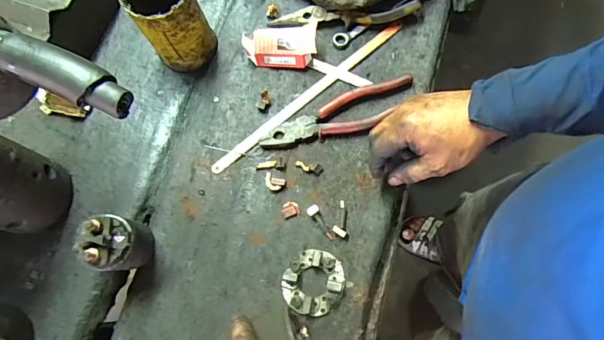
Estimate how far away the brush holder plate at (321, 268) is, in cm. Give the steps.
Edges: (312, 248), (312, 319)
Actual size across the view ≈ 7.8 cm
Size in pixels = 319 − 248 = 71 px
Focal length ≈ 430 px
Distance from the camera = focal length × actual size ÷ size in pixels = 430 × 7.8 ÷ 71 = 47.2 cm
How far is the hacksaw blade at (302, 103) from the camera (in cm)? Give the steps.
Edges: (212, 172), (398, 24)
Actual size across the view ≈ 29.8 cm
Size in pixels = √((398 − 212)² + (172 − 24)²) = 238 px
Distance from the camera = focal length × actual size ÷ size in pixels = 430 × 29.8 ÷ 238 = 53.8 cm
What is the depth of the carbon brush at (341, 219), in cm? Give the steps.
Edges: (340, 199), (341, 238)
Actual size across the view ≈ 4.5 cm
Size in pixels = √((341 − 340)² + (238 − 199)²) = 39 px
Distance from the camera = focal length × actual size ÷ size in pixels = 430 × 4.5 ÷ 39 = 49.6 cm
